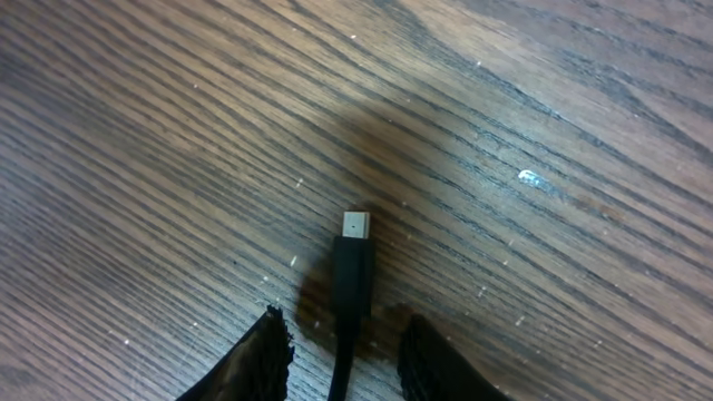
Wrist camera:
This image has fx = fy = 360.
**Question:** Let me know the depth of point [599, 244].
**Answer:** ~93 mm.

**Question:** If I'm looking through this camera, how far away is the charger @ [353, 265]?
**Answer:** ~98 mm.

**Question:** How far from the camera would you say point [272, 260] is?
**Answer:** ~105 mm.

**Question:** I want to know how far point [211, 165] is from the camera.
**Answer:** ~106 mm.

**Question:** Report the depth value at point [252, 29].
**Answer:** ~103 mm.

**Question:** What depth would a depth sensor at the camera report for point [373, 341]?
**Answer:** ~102 mm.

